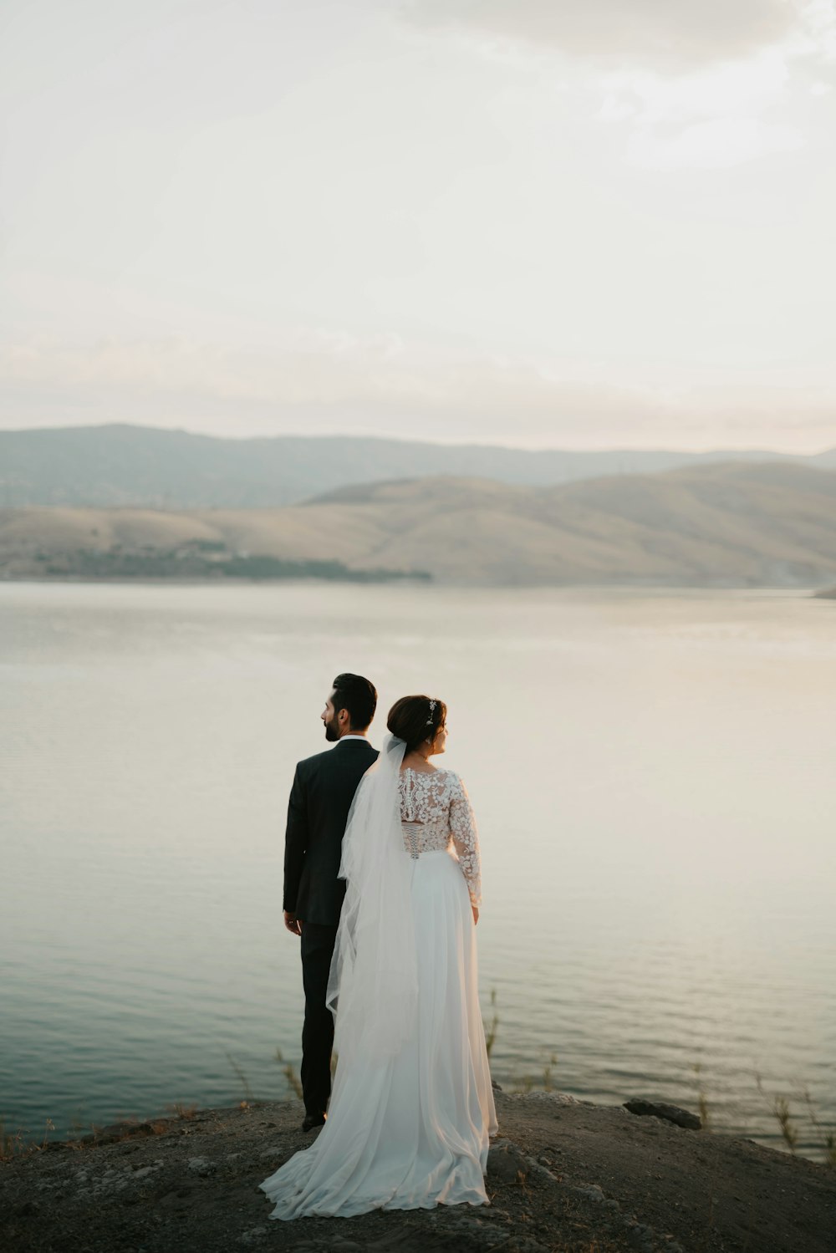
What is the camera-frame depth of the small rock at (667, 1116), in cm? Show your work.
Edge pixels: (622, 1103), (702, 1126)
Physical size parallel to the image plane ≈ 42.2 cm
Size in the image = √((702 − 622)² + (1126 − 1103)²) = 83 px
Focal length ≈ 1330 px
Distance = focal length × physical size ÷ size in the image = 1330 × 42.2 ÷ 83 = 676.2 cm
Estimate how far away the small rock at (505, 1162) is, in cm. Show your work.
Edge pixels: (507, 1139), (507, 1184)
Physical size parallel to the image plane ≈ 16.0 cm
Size in the image = 1184 − 1139 = 45 px
Distance = focal length × physical size ÷ size in the image = 1330 × 16.0 ÷ 45 = 472.9 cm
